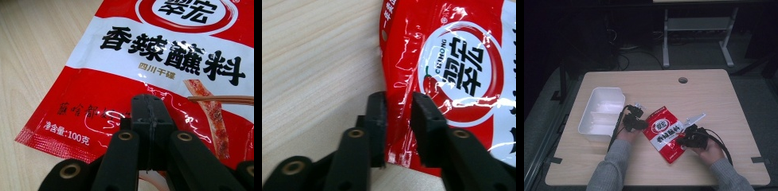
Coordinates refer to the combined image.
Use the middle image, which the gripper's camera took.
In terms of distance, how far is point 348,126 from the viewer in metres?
0.112

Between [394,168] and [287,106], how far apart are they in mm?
79

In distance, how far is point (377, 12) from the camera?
5.50 inches

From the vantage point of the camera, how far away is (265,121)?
104 millimetres

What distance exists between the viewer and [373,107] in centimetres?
8.4

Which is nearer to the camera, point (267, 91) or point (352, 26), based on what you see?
point (267, 91)

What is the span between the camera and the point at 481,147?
6.2 cm

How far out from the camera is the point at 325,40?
0.126 meters

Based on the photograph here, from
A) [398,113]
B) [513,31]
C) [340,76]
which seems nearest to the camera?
[398,113]

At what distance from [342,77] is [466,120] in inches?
3.56

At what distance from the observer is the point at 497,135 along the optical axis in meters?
0.118

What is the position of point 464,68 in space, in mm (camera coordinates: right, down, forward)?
(56, -20, 130)

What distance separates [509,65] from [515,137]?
0.180ft

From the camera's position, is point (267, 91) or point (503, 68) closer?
point (267, 91)

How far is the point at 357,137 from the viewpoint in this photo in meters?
0.066

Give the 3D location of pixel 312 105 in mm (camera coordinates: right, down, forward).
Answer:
(-51, 7, 111)

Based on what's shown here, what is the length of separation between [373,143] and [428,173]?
0.053 meters
